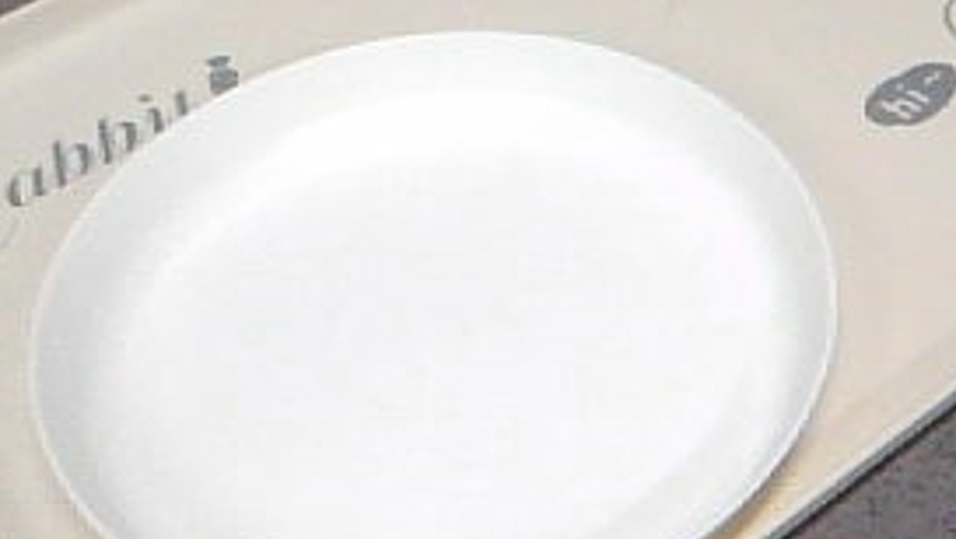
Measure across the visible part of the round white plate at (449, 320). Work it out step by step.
Actual span ≈ 17.9 cm
Opposite edges: (40, 417), (827, 260)
Span in pixels = √((827 − 40)² + (417 − 260)²) = 803 px
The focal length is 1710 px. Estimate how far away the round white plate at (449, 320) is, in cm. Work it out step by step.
Distance = focal length × actual span / span in pixels = 1710 × 17.9 / 803 = 38.1 cm
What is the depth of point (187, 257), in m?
0.424
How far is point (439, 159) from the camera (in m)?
0.448
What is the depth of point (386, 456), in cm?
38.6
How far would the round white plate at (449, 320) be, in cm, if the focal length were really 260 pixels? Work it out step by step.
Distance = focal length × actual span / span in pixels = 260 × 17.9 / 803 = 5.8 cm
